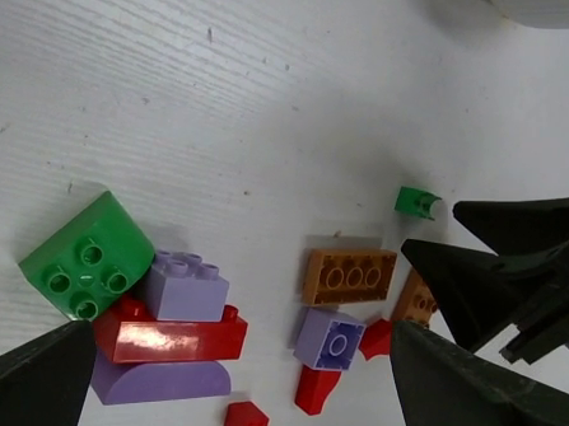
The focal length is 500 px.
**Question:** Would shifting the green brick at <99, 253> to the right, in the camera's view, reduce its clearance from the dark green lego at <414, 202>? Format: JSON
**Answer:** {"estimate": "yes"}

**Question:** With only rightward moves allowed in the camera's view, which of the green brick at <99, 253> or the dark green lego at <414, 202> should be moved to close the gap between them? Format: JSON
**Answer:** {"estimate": "the green brick"}

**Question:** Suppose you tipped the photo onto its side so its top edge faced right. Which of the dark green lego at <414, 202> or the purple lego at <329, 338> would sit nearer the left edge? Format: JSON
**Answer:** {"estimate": "the purple lego"}

